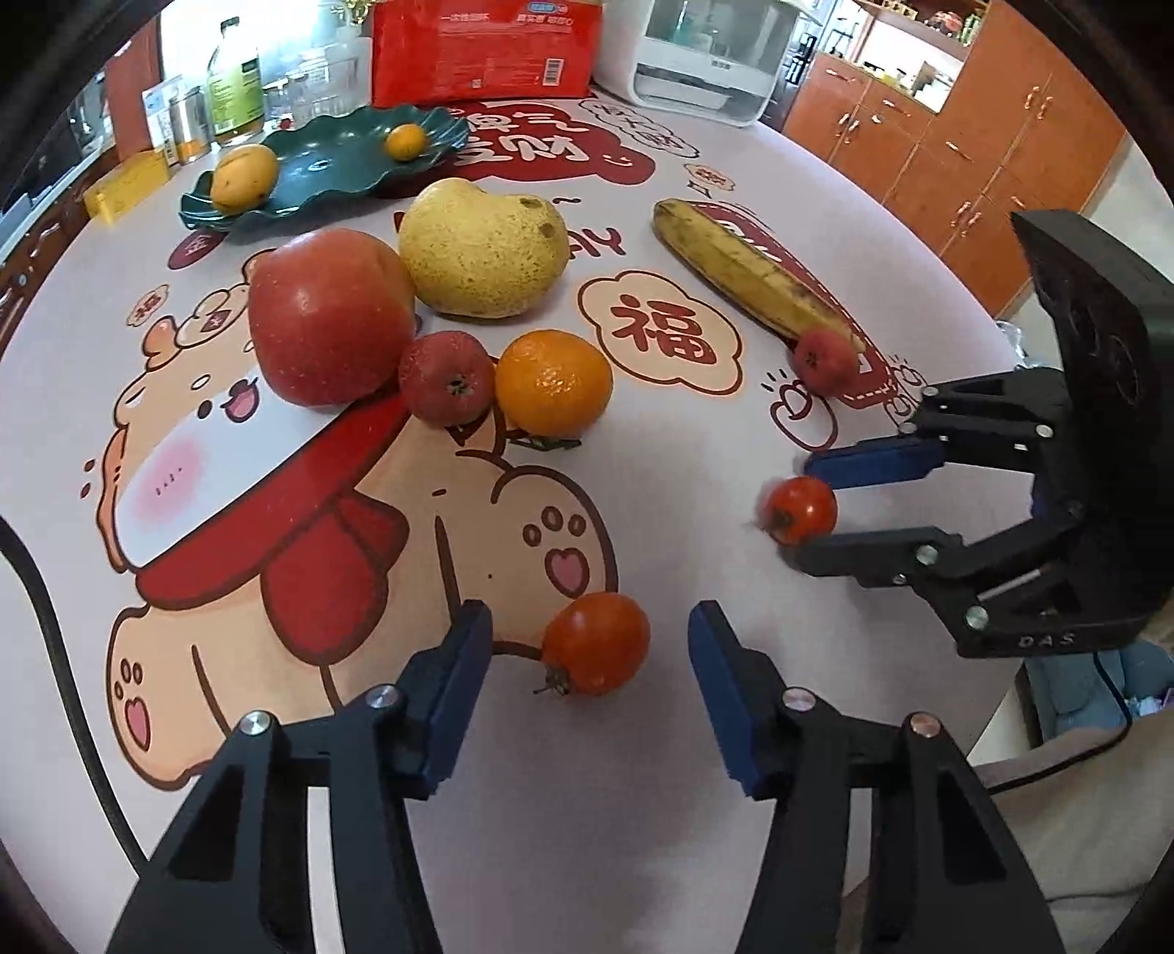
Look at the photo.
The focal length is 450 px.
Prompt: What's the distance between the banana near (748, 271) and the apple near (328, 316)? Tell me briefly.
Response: ~194mm

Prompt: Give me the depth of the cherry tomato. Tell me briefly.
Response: Looks like 109mm.

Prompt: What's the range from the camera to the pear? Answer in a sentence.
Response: The camera is 141mm from the pear.

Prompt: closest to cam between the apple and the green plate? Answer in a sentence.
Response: That would be the apple.

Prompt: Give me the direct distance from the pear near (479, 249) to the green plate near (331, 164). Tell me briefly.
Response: Close to 257mm.

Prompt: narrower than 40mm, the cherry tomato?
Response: yes

